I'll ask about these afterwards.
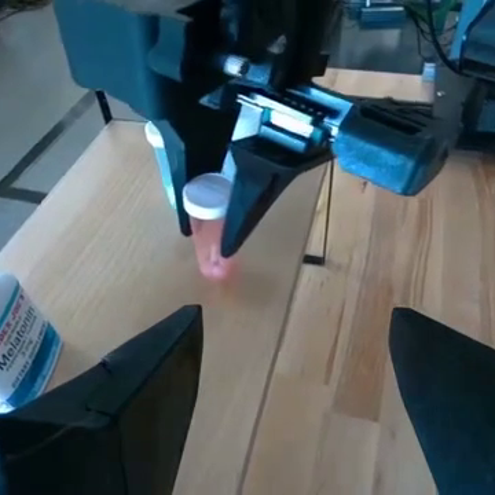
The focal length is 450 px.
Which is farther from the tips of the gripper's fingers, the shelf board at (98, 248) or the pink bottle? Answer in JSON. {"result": "shelf board"}
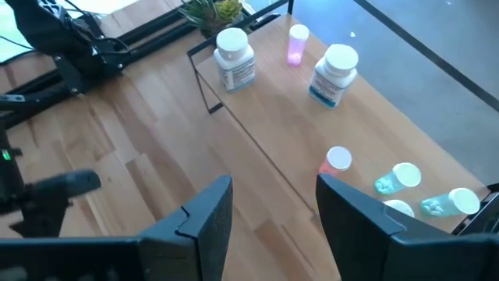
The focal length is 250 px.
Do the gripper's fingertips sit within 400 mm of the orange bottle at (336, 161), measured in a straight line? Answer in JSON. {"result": true}
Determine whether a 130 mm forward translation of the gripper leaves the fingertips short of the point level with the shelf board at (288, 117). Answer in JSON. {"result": true}
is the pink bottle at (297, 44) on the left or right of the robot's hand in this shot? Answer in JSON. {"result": "right"}
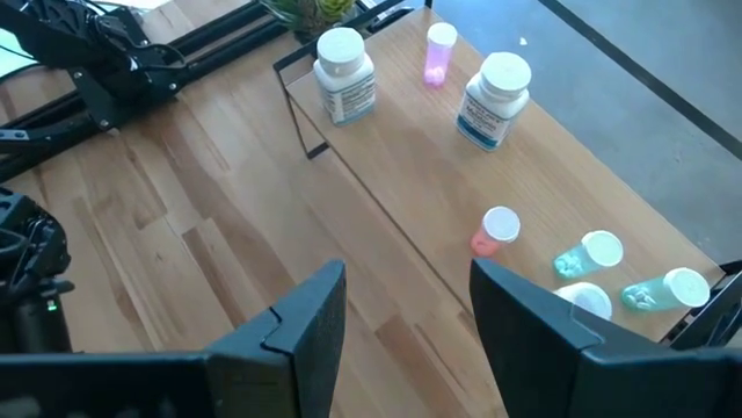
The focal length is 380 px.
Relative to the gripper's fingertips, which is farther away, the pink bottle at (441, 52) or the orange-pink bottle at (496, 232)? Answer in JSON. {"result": "pink bottle"}
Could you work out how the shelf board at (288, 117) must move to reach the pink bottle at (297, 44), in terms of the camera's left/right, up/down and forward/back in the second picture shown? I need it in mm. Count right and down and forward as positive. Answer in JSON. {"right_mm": 11, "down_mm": -102, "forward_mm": -7}
